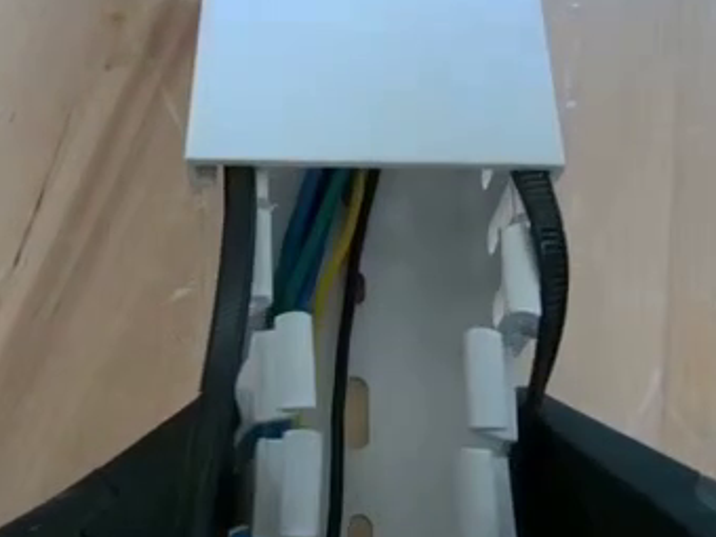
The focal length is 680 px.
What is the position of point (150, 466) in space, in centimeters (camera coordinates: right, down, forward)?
(-2.3, 2.2, 7.3)

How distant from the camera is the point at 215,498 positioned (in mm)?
80

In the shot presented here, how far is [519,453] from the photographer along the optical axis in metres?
0.086

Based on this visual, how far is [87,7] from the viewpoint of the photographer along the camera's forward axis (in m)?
0.177

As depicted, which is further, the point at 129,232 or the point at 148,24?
the point at 148,24

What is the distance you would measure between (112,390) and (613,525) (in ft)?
0.334

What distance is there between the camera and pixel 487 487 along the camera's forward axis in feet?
0.302

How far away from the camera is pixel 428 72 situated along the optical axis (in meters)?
0.106

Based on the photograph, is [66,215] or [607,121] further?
[607,121]

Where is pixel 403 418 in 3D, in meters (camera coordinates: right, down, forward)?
(0.009, 0.030, 0.138)

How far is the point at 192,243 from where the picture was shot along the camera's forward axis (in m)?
0.151

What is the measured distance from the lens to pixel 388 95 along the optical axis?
104 mm

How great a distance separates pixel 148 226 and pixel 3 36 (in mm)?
70

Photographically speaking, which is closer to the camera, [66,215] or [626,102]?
[66,215]

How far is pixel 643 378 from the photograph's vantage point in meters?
0.146

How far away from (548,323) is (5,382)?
0.351 feet

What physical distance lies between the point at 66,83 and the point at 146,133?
26 mm

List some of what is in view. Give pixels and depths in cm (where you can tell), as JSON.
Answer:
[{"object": "cables", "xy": [335, 344]}, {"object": "flat white cover", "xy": [371, 34], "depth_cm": 10.9}]
